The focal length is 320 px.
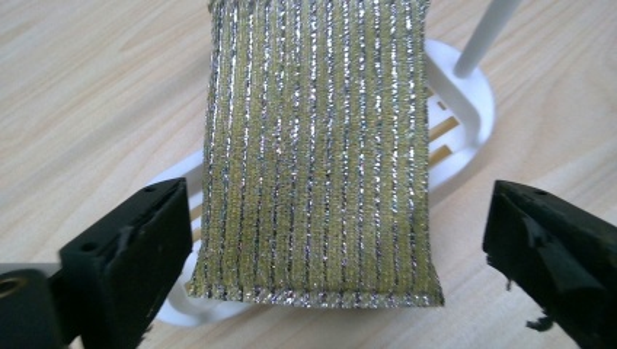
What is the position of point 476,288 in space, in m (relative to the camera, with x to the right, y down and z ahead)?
(0.073, 0.050, 0.135)

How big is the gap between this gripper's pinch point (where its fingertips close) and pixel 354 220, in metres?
0.012

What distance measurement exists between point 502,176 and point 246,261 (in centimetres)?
12.2

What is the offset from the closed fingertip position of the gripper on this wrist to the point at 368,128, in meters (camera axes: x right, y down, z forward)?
(0.013, -0.024, 0.006)

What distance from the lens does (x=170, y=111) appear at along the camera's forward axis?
172mm

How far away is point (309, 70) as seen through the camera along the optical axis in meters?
0.124

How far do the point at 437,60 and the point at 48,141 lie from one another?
0.206 m

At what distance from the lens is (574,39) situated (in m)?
0.162

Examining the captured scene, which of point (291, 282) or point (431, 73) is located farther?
point (431, 73)

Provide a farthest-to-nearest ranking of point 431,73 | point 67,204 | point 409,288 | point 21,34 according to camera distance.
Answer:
point 21,34, point 67,204, point 431,73, point 409,288

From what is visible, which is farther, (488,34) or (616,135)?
(616,135)

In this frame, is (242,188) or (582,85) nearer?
(242,188)

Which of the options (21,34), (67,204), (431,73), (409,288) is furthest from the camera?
(21,34)

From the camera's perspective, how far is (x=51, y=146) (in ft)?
0.567

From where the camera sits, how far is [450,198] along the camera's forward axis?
146 mm

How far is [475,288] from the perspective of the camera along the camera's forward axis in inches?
5.32

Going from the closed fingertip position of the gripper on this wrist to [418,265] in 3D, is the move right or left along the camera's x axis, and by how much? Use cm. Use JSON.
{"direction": "right", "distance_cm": 2.8}

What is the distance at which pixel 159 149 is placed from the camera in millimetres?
167

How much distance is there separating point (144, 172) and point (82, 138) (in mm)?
44

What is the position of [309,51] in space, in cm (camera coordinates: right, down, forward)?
(0.1, -4.9, 12.6)

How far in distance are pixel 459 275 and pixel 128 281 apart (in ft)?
0.422

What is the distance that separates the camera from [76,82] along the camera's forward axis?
0.182 meters

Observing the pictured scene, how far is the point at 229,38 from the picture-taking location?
12.9 centimetres

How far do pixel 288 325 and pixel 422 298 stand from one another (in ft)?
0.201

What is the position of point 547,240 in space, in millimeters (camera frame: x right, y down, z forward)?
(52, 14, 67)

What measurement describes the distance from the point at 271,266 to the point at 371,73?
0.082m

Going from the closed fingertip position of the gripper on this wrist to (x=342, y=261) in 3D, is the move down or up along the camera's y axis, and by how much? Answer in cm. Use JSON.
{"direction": "down", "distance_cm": 2.4}
